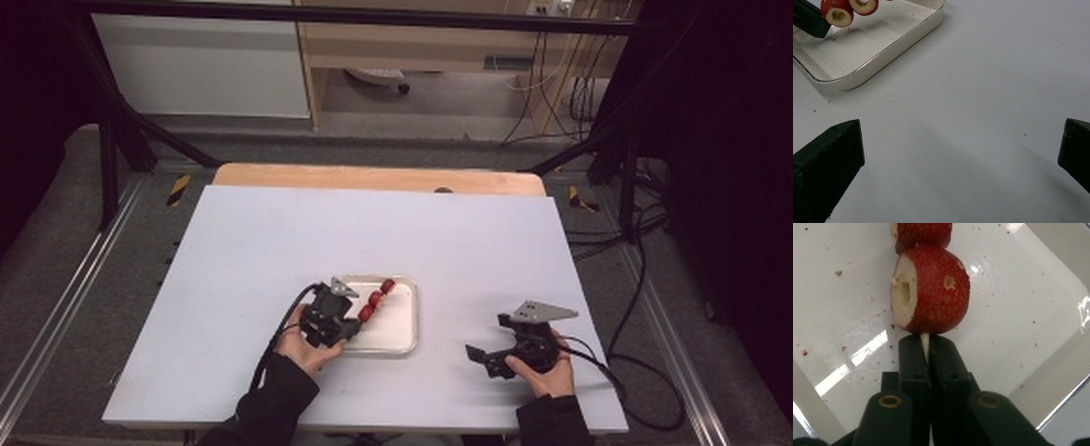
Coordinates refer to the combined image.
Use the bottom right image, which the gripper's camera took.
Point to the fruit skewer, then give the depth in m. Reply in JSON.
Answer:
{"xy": [929, 290], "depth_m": 0.079}

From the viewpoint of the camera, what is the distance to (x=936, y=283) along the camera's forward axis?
0.08 meters

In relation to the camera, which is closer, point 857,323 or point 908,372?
point 908,372

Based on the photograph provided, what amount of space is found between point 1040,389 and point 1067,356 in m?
0.02

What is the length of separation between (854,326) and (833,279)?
0.081 ft

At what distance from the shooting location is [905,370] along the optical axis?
3.15 inches

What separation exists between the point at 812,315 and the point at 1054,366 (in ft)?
0.36

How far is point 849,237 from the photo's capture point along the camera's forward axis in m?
0.13

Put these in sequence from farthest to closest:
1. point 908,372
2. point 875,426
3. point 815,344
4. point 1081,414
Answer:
point 1081,414
point 815,344
point 908,372
point 875,426

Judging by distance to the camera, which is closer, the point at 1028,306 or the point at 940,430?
the point at 940,430

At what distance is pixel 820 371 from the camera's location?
10.6 cm

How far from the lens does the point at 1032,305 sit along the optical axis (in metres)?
0.14

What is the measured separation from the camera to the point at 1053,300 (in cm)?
14.6

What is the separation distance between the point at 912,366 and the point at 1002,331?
0.06 m

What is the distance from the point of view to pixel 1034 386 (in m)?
0.13

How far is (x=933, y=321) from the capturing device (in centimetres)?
8.5

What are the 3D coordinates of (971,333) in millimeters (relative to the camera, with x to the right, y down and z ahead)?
(13, 0, 128)

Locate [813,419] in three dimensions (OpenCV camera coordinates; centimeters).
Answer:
(-4.7, 3.2, 9.5)
